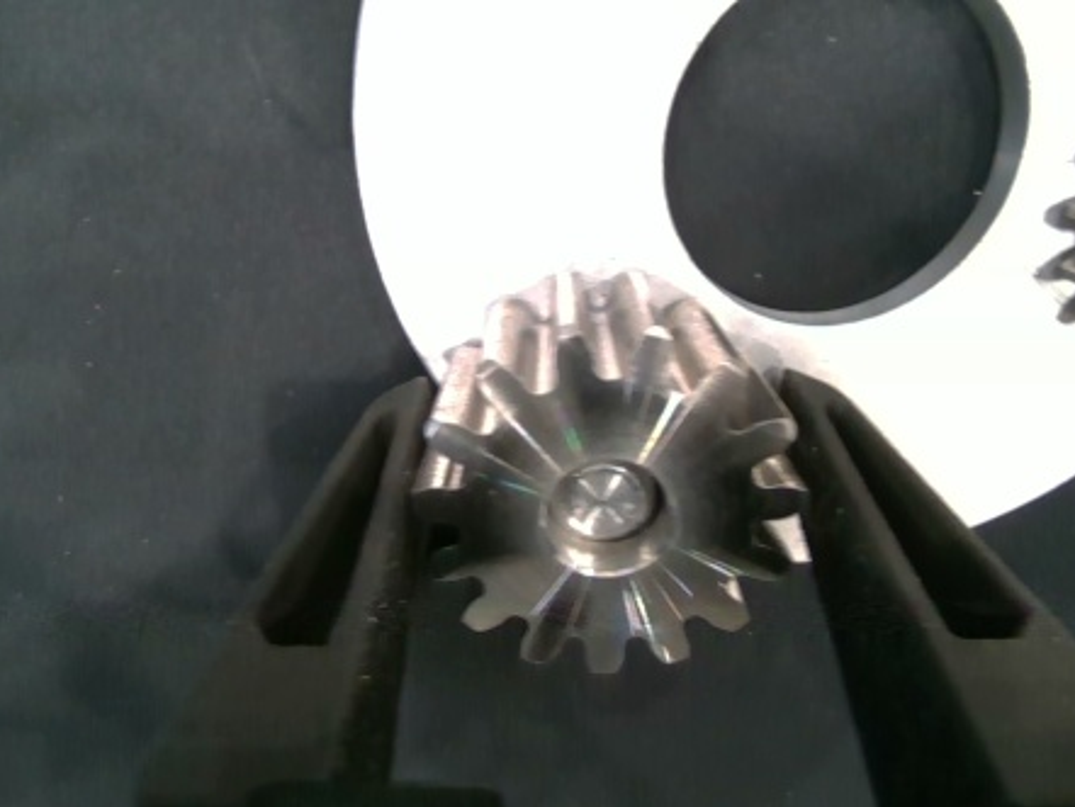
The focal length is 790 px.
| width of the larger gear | 4.4 centimetres |
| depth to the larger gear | 10.2 centimetres |
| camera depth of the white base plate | 11.3 centimetres |
